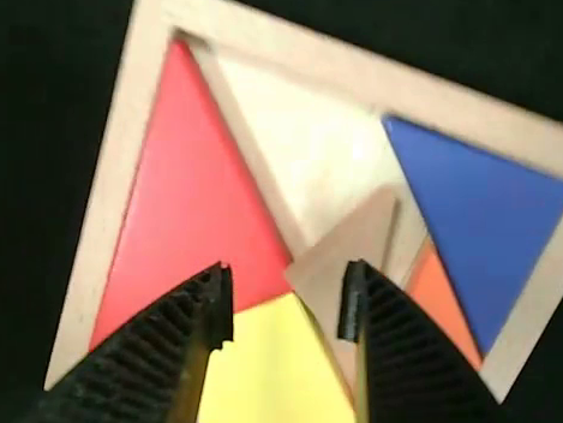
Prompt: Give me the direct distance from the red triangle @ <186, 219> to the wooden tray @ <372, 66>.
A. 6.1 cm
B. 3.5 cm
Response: A

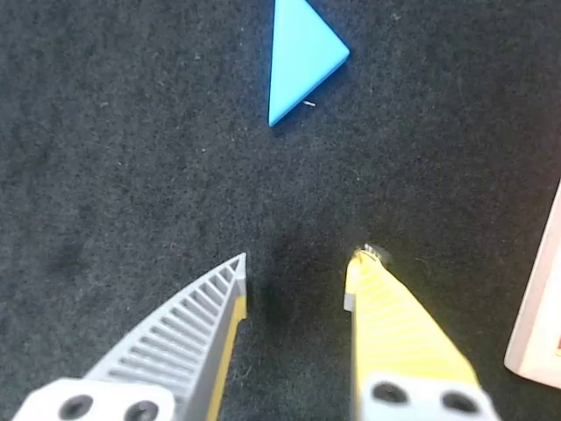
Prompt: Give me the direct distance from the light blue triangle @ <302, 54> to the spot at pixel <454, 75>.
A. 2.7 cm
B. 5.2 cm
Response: B

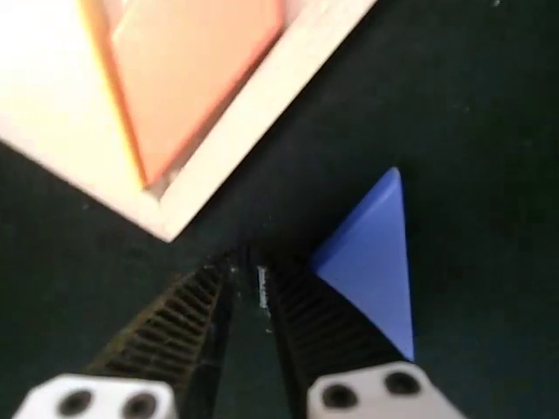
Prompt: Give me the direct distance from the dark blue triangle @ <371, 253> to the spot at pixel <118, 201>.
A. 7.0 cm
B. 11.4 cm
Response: A

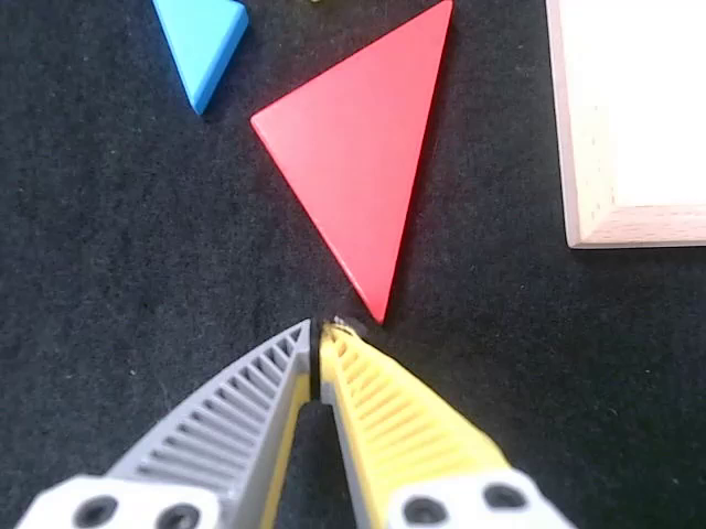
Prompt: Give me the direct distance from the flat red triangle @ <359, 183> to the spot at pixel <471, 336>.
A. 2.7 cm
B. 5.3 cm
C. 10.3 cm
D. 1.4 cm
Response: B

